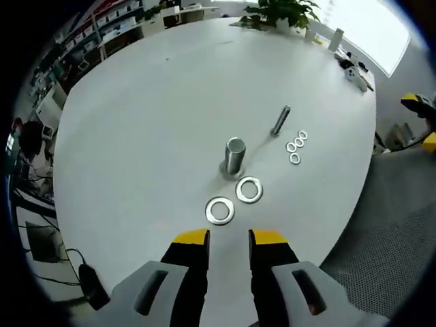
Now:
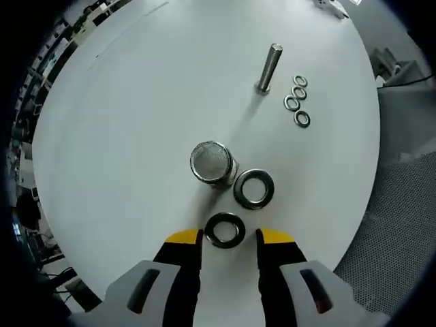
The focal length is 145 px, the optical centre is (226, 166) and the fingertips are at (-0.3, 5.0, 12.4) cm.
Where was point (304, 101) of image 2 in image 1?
[301, 149]
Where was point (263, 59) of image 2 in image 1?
[279, 114]
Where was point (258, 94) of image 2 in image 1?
[270, 135]
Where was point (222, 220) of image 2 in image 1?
[219, 202]
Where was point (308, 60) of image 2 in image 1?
[317, 121]
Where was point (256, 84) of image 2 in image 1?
[271, 129]
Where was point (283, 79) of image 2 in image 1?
[290, 131]
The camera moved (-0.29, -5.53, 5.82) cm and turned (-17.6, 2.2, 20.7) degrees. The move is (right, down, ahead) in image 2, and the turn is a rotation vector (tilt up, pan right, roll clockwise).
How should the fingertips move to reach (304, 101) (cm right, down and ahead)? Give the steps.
Same point in image 1: (301, 149)
Lens distortion: too large to triangulate
Depth ≈ 13.0 cm
Right of the camera ≈ 8.5 cm
Down from the camera ≈ -7.2 cm
From the fingertips = (right, down, depth) - fingertips = (8.5, -7.2, 13.0) - (-0.3, 5.0, 12.4) = (8.8, -12.2, 0.6) cm
If I closed now, would that point be between the fingertips? no
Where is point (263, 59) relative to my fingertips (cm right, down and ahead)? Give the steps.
Same point in image 1: (279, 114)
Lens distortion: too large to triangulate
Depth ≈ 13.4 cm
Right of the camera ≈ 4.4 cm
Down from the camera ≈ -12.8 cm
From the fingertips = (right, down, depth) - fingertips = (4.4, -12.8, 13.4) - (-0.3, 5.0, 12.4) = (4.7, -17.8, 1.0) cm
If I closed now, would that point be between the fingertips? no
